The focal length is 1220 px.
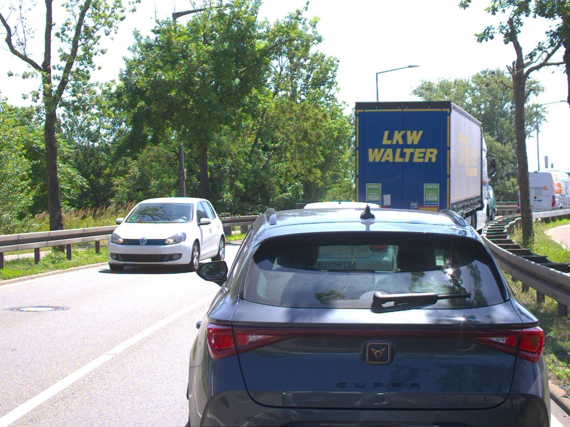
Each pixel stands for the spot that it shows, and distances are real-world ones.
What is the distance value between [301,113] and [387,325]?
174 feet

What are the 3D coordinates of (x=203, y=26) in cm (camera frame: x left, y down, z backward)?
(262, -598, -3912)

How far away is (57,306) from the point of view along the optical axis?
16.6 m

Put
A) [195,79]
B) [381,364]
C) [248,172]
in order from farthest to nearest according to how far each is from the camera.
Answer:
1. [248,172]
2. [195,79]
3. [381,364]

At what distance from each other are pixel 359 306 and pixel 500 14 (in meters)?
11.3

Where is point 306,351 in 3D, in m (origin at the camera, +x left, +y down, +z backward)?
(-0.09, 0.57, -5.06)

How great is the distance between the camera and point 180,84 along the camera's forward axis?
126 feet

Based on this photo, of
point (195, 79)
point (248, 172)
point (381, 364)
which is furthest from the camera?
point (248, 172)

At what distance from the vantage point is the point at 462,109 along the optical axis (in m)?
31.8

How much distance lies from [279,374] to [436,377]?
65 centimetres

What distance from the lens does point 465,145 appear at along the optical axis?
3350cm

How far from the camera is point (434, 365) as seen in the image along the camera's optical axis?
16.6 feet

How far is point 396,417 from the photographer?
5027mm

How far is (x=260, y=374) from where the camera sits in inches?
202

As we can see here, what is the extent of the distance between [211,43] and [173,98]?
2.52m

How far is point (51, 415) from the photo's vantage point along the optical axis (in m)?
8.51

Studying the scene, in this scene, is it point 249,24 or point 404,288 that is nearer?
point 404,288

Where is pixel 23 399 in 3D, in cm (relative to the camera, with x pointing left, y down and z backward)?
(196, 138, -914)

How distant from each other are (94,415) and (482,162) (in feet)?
106

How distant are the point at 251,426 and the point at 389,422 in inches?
22.6

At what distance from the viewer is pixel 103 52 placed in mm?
29181

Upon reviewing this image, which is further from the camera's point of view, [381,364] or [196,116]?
[196,116]

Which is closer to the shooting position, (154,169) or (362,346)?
(362,346)
